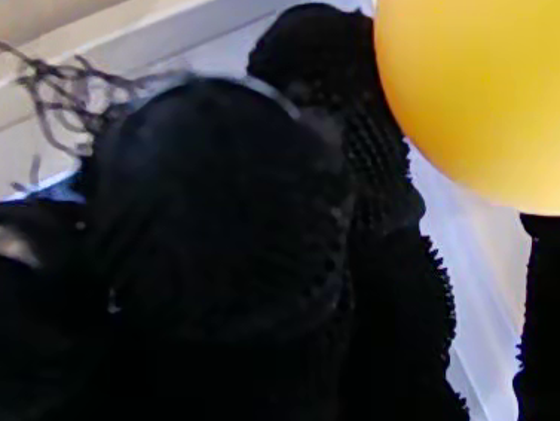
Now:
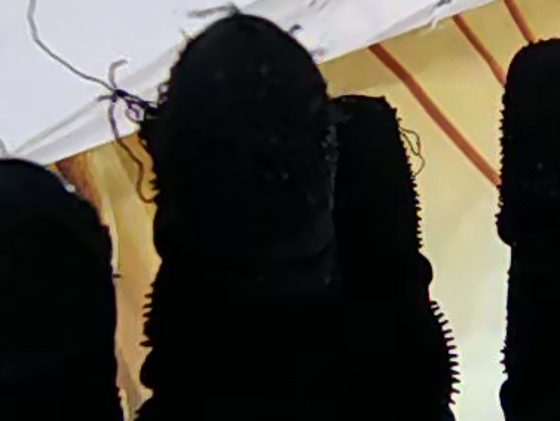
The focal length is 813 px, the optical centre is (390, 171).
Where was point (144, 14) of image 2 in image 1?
out of view
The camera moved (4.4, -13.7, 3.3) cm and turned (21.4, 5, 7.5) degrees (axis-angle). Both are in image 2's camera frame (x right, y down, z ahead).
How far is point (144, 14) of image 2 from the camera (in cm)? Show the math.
Match in image 1: out of view, so can't triangulate
Depth: about 35.8 cm
